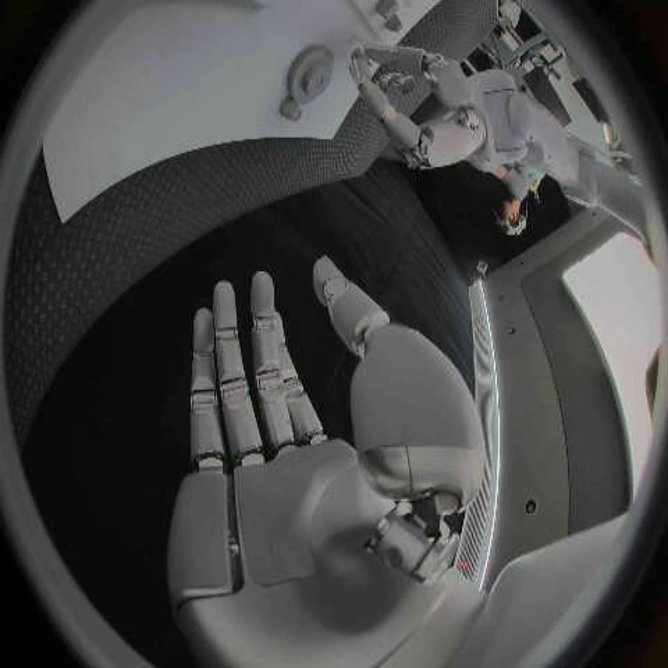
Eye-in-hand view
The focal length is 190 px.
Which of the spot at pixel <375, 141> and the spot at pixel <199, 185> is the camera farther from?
the spot at pixel <375, 141>

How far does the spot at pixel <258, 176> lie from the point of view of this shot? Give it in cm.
23.1 centimetres

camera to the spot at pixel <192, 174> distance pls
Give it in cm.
13.7 centimetres

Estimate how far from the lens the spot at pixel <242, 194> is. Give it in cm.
23.5 centimetres

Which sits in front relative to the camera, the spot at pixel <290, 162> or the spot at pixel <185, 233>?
the spot at pixel <185, 233>

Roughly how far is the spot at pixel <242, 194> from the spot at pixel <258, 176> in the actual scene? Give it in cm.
3.2 centimetres

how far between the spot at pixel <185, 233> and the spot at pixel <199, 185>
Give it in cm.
5.8 centimetres

